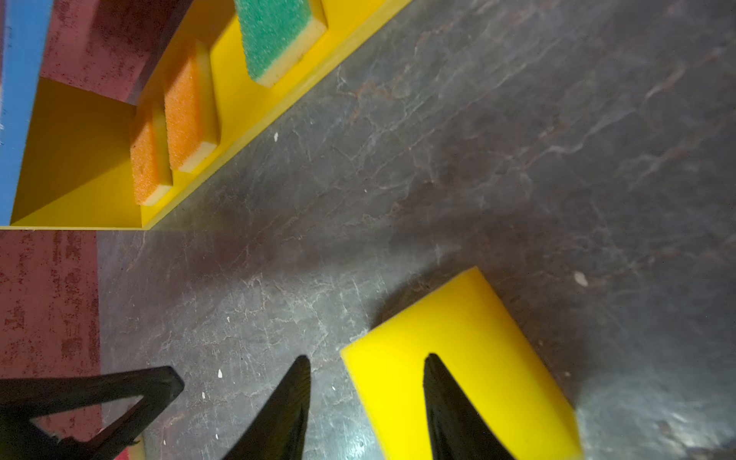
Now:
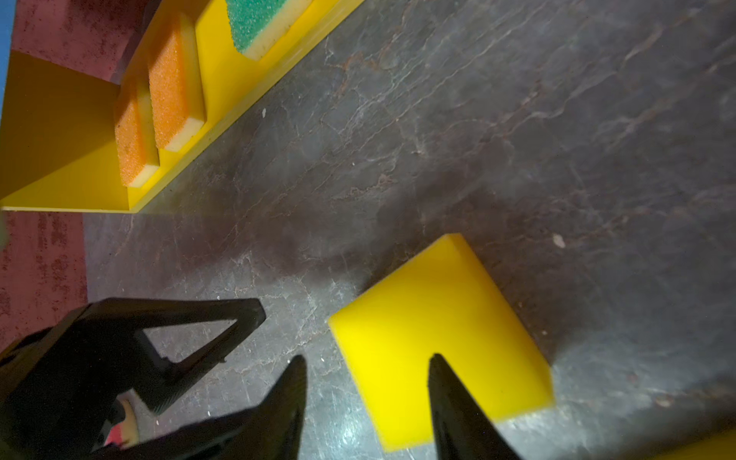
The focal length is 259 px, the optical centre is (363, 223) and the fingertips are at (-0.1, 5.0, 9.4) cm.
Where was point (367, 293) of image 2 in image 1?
[382, 327]
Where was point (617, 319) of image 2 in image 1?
[646, 364]
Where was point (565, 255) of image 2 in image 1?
[588, 294]
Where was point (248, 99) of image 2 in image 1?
[260, 124]
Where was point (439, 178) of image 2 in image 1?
[453, 209]
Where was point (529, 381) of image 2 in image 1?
[553, 427]
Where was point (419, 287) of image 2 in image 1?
[436, 324]
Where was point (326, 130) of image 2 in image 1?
[337, 156]
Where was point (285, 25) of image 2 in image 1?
[298, 54]
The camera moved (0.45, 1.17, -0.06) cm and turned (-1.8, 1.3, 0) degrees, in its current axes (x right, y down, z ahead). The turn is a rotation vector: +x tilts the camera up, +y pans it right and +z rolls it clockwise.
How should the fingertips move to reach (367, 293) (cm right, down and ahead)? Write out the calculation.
In image 1: (382, 327)
Lens distortion: small, but non-square pixels can throw off triangulation
Estimated depth ≈ 13.7 cm
Right of the camera ≈ 0.2 cm
Down from the camera ≈ 3.5 cm
From the fingertips = (right, down, depth) - fingertips = (0.2, 3.5, 13.7) - (-0.1, 5.0, 9.4) = (0.3, -1.5, 4.3) cm
Would the fingertips close on that exact spot? no
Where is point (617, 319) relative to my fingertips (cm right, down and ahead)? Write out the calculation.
In image 1: (646, 364)
Lens distortion: small
With the camera's turn undone = (646, 364) rotated by (1.8, -1.3, 0) degrees = (629, 350)
Parallax in y = 350 - 319 = 31 px
Pixels from centre = 350 - 223 = 127 px
Depth = (focal length * move down - pixels from centre * move ahead) / parallax = (259 * 1.17 - 127 * (-0.06)) / 31 = (303.03 - (-7.62)) / 31 = 310.65 / 31 = 10.0 cm
Right of the camera ≈ 9.9 cm
Down from the camera ≈ 3.5 cm
From the fingertips = (right, down, depth) - fingertips = (9.9, 3.5, 10.0) - (-0.1, 5.0, 9.4) = (10.0, -1.5, 0.6) cm
Would the fingertips close on that exact spot? no
